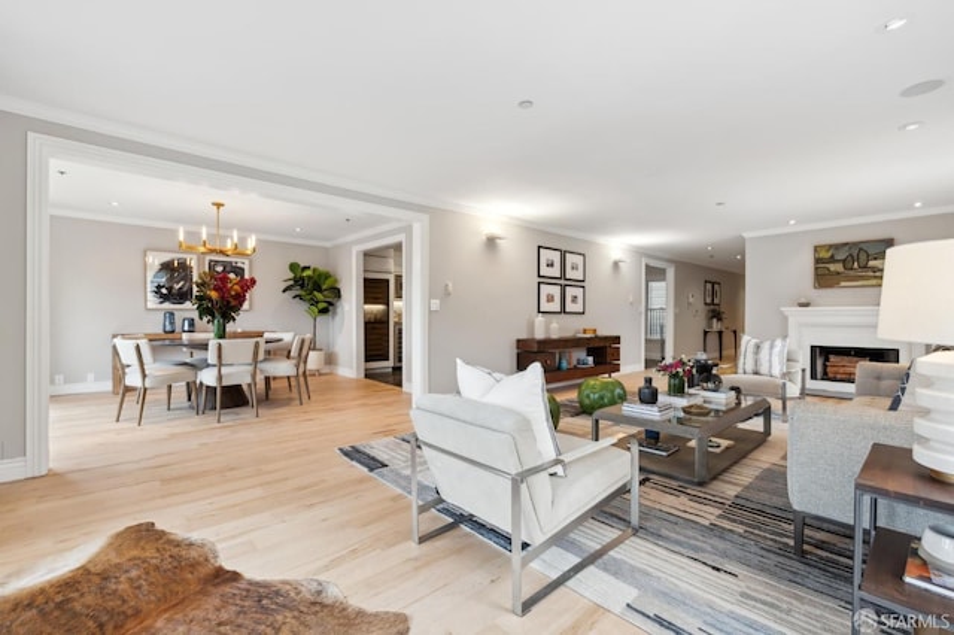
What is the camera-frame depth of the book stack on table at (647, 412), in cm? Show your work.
Edges: (621, 410), (674, 412)
Physical size parallel to the image plane ≈ 35.0 cm
Apparent size = √((674 − 621)² + (412 − 410)²) = 53 px
Focal length ≈ 440 px
Depth = focal length × physical size / apparent size = 440 × 35.0 / 53 = 290.6 cm
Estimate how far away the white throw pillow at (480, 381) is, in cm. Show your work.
Edges: (455, 358), (504, 376)
Physical size parallel to the image plane ≈ 24.1 cm
Apparent size = √((504 − 455)² + (376 − 358)²) = 52 px
Depth = focal length × physical size / apparent size = 440 × 24.1 / 52 = 203.9 cm
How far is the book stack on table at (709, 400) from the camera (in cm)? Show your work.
Edges: (688, 393), (736, 396)
Physical size parallel to the image plane ≈ 35.1 cm
Apparent size = √((736 − 688)² + (396 − 393)²) = 48 px
Depth = focal length × physical size / apparent size = 440 × 35.1 / 48 = 321.8 cm
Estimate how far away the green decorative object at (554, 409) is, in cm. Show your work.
Edges: (551, 393), (556, 430)
Physical size parallel to the image plane ≈ 31.3 cm
Apparent size = √((556 − 551)² + (430 − 393)²) = 37 px
Depth = focal length × physical size / apparent size = 440 × 31.3 / 37 = 372.2 cm
